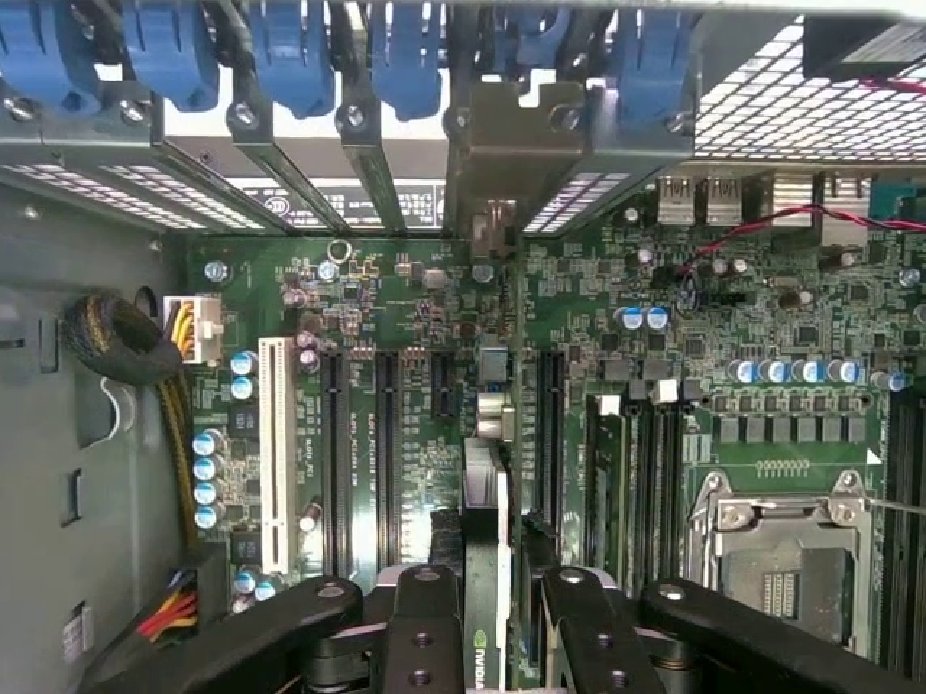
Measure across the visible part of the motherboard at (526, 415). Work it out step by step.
Actual size ≈ 27.8 cm
Opposite edges: (194, 391), (902, 444)
Size in pixels = √((902 - 194)² + (444 - 391)²) = 710 px
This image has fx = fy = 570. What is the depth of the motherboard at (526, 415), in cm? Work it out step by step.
Depth = focal length × actual size / size in pixels = 570 × 27.8 / 710 = 22.3 cm
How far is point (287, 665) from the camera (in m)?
0.087
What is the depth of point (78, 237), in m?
0.157
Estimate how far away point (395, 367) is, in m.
0.216
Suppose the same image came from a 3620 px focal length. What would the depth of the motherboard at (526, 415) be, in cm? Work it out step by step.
Depth = focal length × actual size / size in pixels = 3620 × 27.8 / 710 = 141.7 cm
